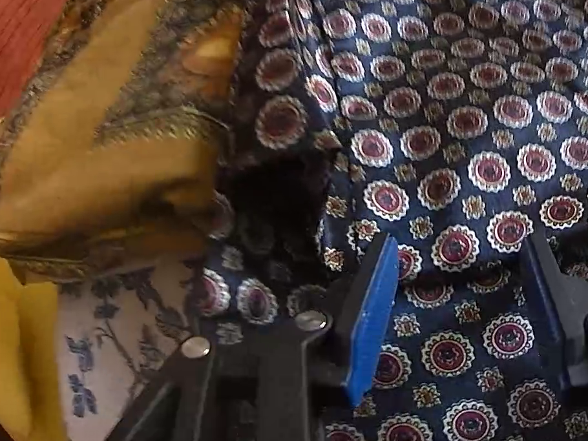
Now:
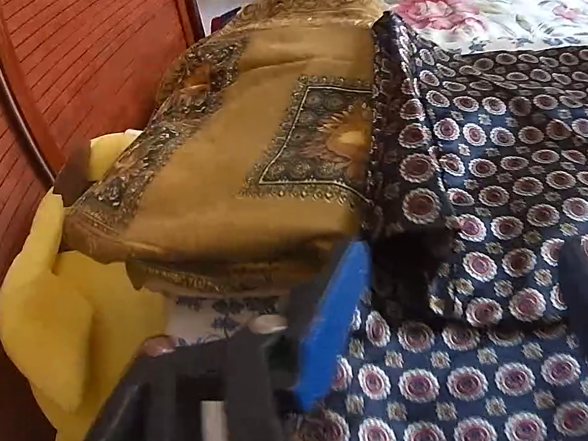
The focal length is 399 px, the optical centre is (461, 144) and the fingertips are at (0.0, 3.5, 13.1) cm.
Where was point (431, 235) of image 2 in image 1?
[306, 163]
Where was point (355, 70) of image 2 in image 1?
out of view
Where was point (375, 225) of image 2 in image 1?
[229, 159]
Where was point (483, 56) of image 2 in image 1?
out of view
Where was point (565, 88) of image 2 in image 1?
out of view
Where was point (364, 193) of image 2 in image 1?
[222, 118]
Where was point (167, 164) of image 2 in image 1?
[25, 127]
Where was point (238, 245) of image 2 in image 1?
[87, 213]
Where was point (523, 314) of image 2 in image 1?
[450, 263]
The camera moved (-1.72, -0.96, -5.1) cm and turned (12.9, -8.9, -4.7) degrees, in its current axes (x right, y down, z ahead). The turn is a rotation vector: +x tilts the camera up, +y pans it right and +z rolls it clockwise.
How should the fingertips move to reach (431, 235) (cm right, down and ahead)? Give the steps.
Same point in image 1: (306, 163)
Lens distortion: too large to triangulate
Depth by eye: about 17.5 cm
Right of the camera = (x - centre x) * depth / focal length = (431 - 461) * 17.5 / 399 = -1.3 cm
Down from the camera = (y - centre y) * depth / focal length = (235 - 144) * 17.5 / 399 = 4.0 cm
From the fingertips = (right, down, depth) - fingertips = (-1.3, 4.0, 17.5) - (0.0, 3.5, 13.1) = (-1.3, 0.5, 4.4) cm
Between the fingers? no
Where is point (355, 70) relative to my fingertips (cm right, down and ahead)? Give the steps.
Same point in image 1: out of view, so can't triangulate
Depth by eye: about 25.5 cm
Right of the camera: about -7.1 cm
Down from the camera: about -4.9 cm
From the fingertips = (right, down, depth) - fingertips = (-7.1, -4.9, 25.5) - (0.0, 3.5, 13.1) = (-7.1, -8.4, 12.4) cm
Between the fingers? no
